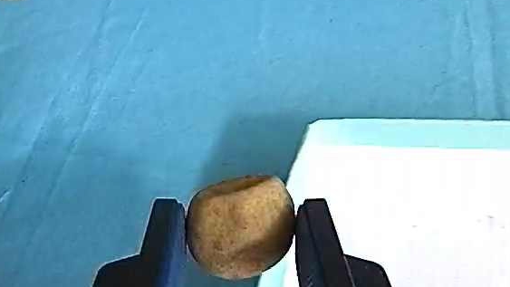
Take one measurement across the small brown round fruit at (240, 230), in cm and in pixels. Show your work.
Real size ≈ 2.3 cm
Edge pixels: (240, 177), (240, 279)
Apparent size = 279 - 177 = 102 px
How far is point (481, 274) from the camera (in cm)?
16.8
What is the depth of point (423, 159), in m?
0.192
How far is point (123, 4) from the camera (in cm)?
30.6
